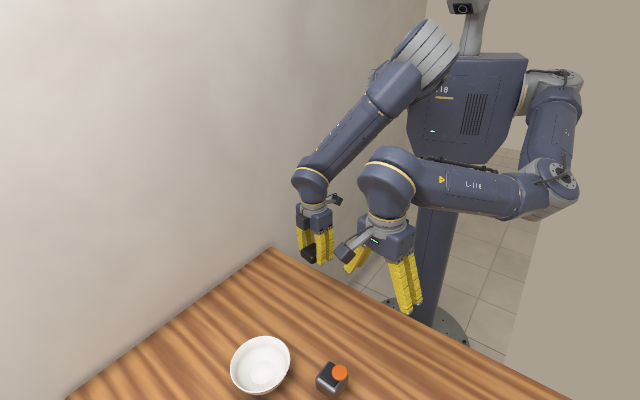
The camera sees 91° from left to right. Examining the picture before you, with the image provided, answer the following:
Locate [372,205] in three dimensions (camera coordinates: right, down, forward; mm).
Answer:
(83, 9, 496)

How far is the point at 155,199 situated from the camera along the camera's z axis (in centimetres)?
78.8

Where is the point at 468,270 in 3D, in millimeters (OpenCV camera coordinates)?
(985, 468, 2079)

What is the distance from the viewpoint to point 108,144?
669 millimetres

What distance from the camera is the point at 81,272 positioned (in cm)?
69.8

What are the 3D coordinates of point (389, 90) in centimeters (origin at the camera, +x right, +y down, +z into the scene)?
(13.0, -20.4, 58.4)

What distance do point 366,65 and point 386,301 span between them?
1.272 metres

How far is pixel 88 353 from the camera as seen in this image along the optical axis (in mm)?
763

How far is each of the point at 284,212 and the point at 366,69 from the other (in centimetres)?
74.9

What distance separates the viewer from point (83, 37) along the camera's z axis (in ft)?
1.919

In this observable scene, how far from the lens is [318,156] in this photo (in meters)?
0.691

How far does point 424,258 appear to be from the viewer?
1268mm

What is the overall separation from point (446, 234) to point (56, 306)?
1.174 metres

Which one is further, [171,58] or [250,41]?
[250,41]

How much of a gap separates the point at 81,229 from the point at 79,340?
280 mm

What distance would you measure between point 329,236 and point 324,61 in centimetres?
70.4

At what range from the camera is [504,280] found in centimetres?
199.2

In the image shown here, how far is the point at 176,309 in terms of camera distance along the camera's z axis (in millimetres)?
940

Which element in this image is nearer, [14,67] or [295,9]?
[14,67]

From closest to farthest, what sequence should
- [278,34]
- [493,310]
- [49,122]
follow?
[49,122] < [278,34] < [493,310]

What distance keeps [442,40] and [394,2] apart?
109.4 cm

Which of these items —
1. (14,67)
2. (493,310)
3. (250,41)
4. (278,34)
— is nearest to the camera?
(14,67)

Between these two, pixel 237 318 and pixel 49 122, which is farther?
pixel 237 318
